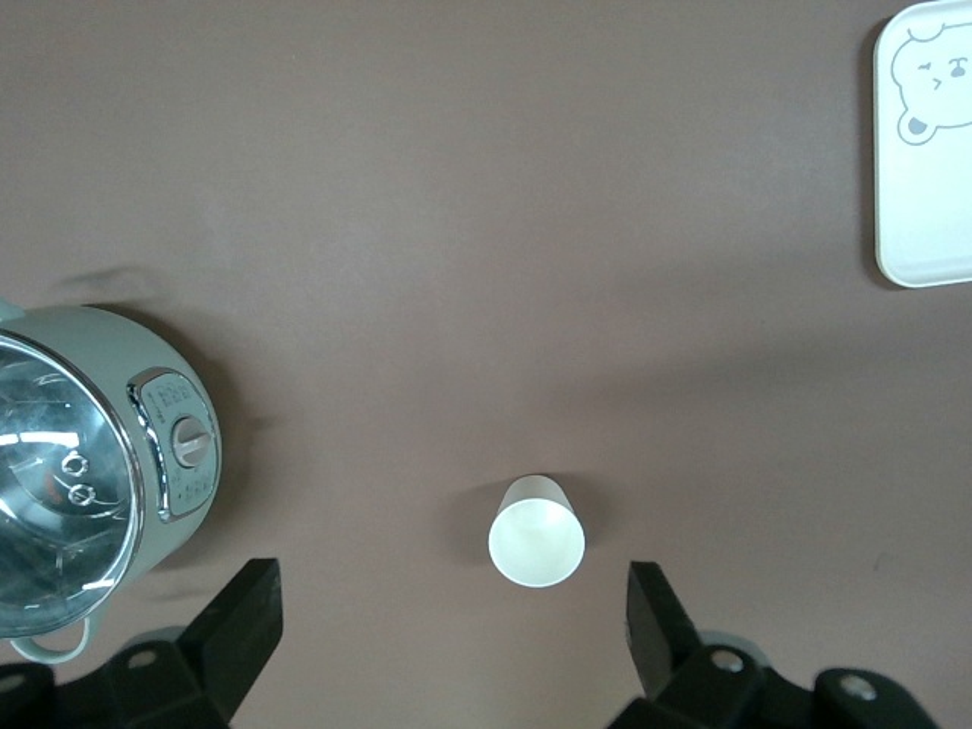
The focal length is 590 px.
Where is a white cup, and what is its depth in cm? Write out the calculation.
Location: (538, 532)
Edges: (491, 554), (573, 513)
Size in pixels = √((573 - 491)² + (554 - 513)²) = 92 px
Real size ≈ 7.3 cm
Depth = focal length · real size / size in pixels = 590 · 7.3 / 92 = 46.8 cm
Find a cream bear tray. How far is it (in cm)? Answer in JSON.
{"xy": [922, 53], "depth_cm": 47.0}
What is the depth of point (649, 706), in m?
0.086
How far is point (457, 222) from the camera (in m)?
0.510
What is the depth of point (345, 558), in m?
0.571
